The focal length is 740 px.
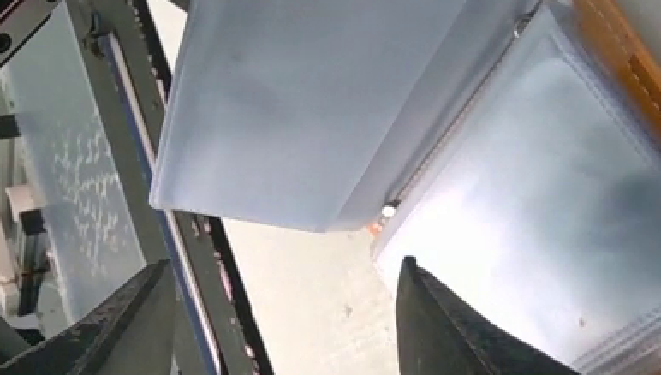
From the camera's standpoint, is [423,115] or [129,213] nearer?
[423,115]

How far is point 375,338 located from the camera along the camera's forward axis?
0.243 m

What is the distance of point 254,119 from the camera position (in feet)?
0.523

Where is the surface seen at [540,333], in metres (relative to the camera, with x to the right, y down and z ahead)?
(0.045, 0.031, 0.161)

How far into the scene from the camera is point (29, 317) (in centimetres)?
111.4

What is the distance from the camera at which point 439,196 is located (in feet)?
0.596

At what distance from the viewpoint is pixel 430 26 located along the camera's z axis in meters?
0.147

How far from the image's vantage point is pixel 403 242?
199 millimetres

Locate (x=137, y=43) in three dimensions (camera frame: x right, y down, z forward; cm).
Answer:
(-10.4, -7.7, 39.2)

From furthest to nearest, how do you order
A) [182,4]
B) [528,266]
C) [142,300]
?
[182,4]
[528,266]
[142,300]

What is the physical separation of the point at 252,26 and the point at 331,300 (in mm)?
145

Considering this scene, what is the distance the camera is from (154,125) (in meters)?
0.398

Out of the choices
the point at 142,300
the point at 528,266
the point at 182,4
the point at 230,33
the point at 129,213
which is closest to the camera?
the point at 142,300

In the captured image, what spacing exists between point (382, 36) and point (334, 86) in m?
0.016

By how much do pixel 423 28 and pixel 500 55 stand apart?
0.020 m

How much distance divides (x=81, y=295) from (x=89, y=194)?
0.180m

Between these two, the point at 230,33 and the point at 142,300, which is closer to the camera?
the point at 142,300

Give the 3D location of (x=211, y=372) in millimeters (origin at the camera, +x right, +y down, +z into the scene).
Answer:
(-64, 99, 393)

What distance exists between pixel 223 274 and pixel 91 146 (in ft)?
0.744

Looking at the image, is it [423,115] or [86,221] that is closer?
[423,115]

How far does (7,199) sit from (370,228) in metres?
0.899

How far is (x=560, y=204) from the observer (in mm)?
149

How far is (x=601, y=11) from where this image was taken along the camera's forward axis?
142 millimetres
